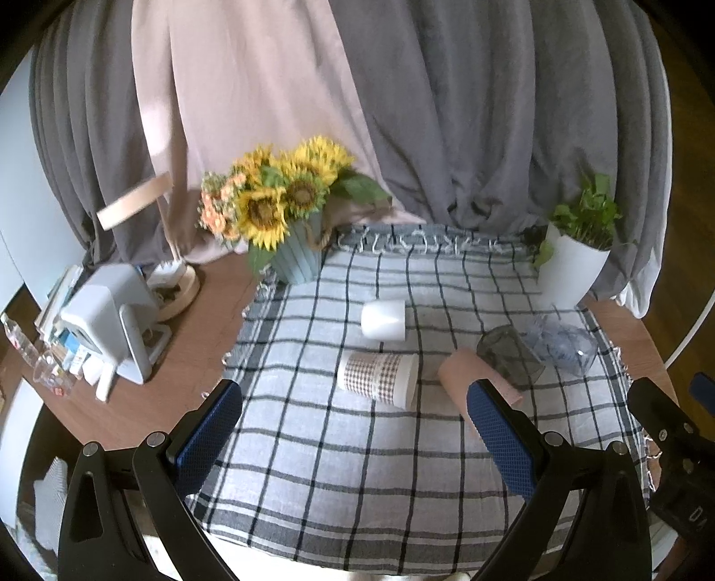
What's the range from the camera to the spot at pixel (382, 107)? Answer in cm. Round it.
Depth: 42 cm.
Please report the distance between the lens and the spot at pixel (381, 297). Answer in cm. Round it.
Estimated at 50 cm.
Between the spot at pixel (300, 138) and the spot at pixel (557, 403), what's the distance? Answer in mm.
Somewhere around 652 mm.
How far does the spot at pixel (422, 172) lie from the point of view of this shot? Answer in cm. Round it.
Somewhere near 49 cm.
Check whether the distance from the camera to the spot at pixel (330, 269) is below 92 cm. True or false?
True.
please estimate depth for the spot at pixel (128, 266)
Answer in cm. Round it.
It's roughly 36 cm from the lens.
